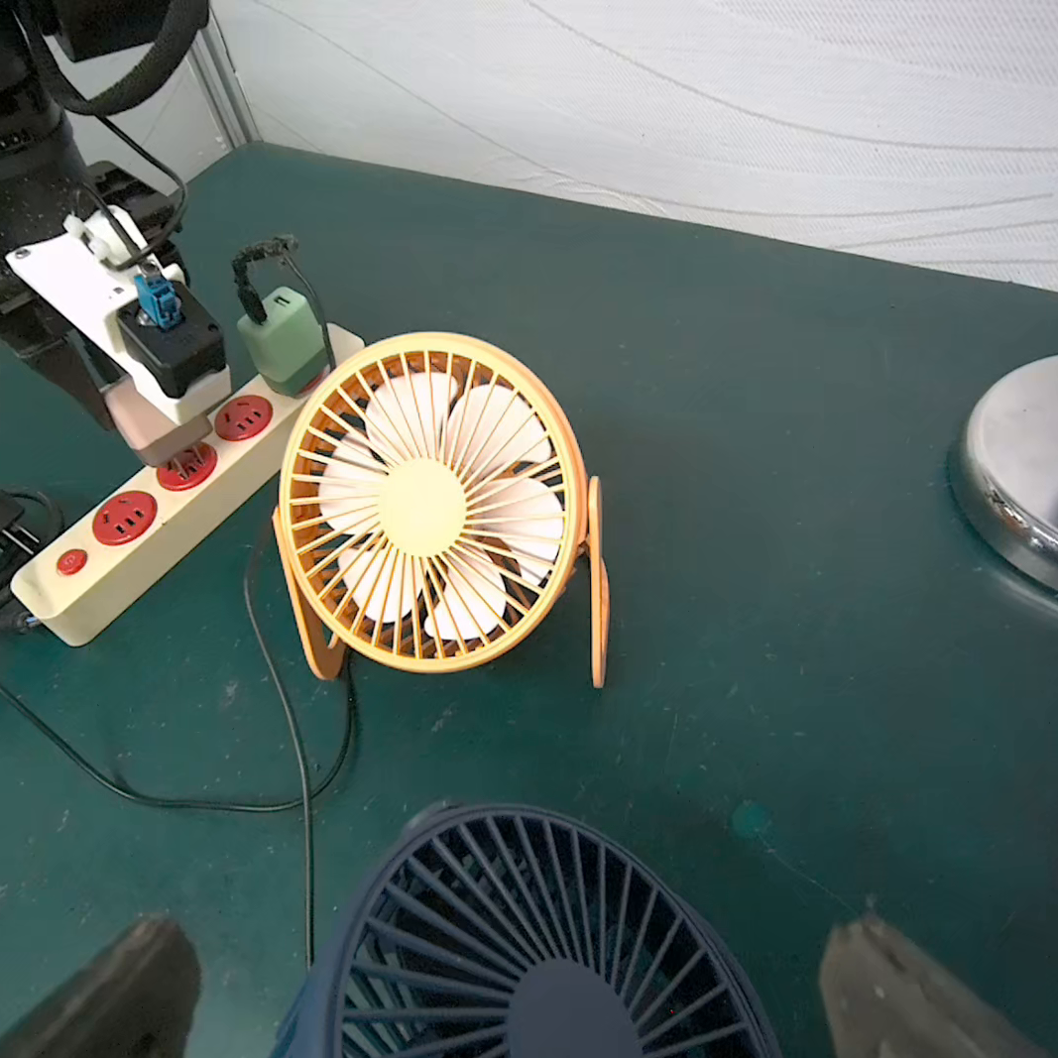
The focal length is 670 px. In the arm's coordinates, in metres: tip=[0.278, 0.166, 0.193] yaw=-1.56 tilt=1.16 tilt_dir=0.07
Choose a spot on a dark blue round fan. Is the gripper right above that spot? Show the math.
Dark blue round fan: pixel (552, 1032)
Where the gripper would land: (541, 1048)
Offset right in the image: about 0.003 m
Offset up in the image: about 0.004 m
Image right, in the arm's axes = (cos(yaw), sin(yaw)) = (cos(-1.56), sin(-1.56)) = (0.011, -1.000)
Image up, in the arm's axes = (-sin(yaw), cos(yaw)) = (1.000, 0.011)
Move = offset right * image right + offset up * image up = 0.003 * (0.011, -1.000) + 0.004 * (1.000, 0.011) = (0.004, -0.003) m
Target = tip + move = (0.278, 0.166) + (0.004, -0.003) = (0.282, 0.163) m
Length of the move = sqrt(0.004^2 + (-0.003)^2) = 0.005 m
Lined up (within 0.02 m)? 0.005 < 0.02, so yes
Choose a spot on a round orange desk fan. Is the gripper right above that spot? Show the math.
Round orange desk fan: pixel (429, 504)
Where the gripper would land: (541, 1048)
Offset right in the image: about -0.041 m
Offset up in the image: about 0.186 m
Image right, in the arm's axes = (cos(yaw), sin(yaw)) = (cos(-1.56), sin(-1.56)) = (0.011, -1.000)
Image up, in the arm's axes = (-sin(yaw), cos(yaw)) = (1.000, 0.011)
Move = offset right * image right + offset up * image up = -0.041 * (0.011, -1.000) + 0.186 * (1.000, 0.011) = (0.186, 0.043) m
Target = tip + move = (0.278, 0.166) + (0.186, 0.043) = (0.464, 0.209) m
Length of the move = sqrt(0.186^2 + 0.043^2) = 0.191 m
Lined up (within 0.02 m)? 0.191 >= 0.02, so no
